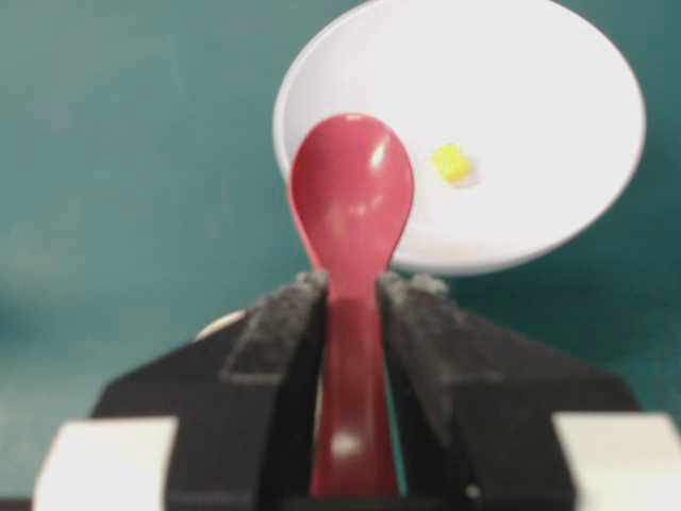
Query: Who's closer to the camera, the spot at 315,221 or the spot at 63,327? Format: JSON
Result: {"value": "spot at 315,221"}
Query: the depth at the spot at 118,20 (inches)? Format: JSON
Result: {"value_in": 17.3}
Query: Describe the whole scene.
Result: A dark gripper with white parts at its sides holds a shiny red utensil shaped like a spoon. Beyond it, a round white dish with a small yellow piece inside sits on a blue-green surface. Part of a pale object is also visible behind the gripper on the left.
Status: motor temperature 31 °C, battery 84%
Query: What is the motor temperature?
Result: The motor temperature is 31 °C.
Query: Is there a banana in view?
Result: No, there is no banana in view.
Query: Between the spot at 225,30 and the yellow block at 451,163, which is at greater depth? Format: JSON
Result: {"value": "spot at 225,30"}
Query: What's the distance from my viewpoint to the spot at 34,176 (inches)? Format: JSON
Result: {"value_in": 15.4}
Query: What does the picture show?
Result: A gripper holds a red spoon-like utensil near a white dish with a small yellow piece in it, over a blue-green surface.
